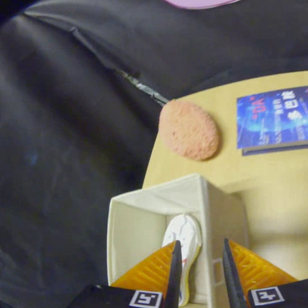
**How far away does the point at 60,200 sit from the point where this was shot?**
approx. 518 millimetres

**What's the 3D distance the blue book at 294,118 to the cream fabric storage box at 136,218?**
approx. 402 millimetres

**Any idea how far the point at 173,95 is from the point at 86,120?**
approx. 386 millimetres

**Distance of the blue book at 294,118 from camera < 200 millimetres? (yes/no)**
no

